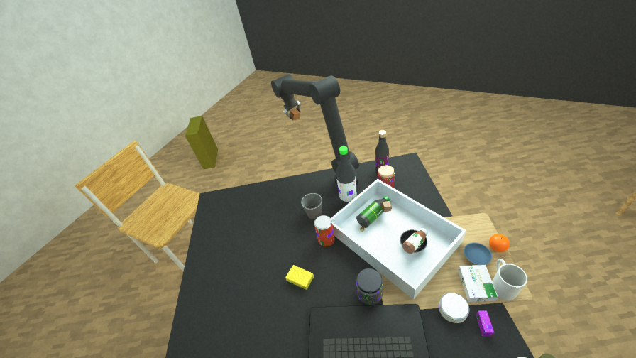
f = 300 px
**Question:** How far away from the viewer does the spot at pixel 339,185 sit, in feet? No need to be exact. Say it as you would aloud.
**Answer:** Four feet

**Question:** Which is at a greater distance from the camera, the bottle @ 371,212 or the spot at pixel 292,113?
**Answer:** The spot at pixel 292,113

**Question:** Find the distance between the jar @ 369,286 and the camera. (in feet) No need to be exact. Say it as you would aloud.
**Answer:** Three feet

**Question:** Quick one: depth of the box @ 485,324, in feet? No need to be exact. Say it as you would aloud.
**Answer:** Three feet

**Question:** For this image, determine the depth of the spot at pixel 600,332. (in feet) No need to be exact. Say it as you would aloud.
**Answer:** Five feet

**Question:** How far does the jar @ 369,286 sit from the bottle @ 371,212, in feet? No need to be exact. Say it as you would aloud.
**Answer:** One foot

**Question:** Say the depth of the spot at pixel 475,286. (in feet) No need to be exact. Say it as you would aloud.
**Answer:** Three feet

